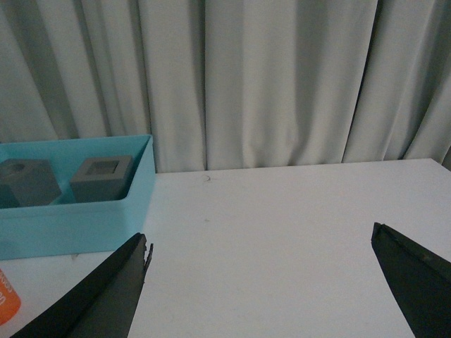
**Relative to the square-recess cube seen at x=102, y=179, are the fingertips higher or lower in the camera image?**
lower

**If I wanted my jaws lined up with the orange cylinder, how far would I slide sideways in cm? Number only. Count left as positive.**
+27.9

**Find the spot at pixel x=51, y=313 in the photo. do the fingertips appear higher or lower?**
higher

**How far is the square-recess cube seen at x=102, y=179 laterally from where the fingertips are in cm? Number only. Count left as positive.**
+21.9

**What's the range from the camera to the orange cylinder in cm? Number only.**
35.1

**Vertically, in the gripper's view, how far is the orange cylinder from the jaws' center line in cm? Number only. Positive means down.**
+24.2

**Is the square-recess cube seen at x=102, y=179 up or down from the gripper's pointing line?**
down

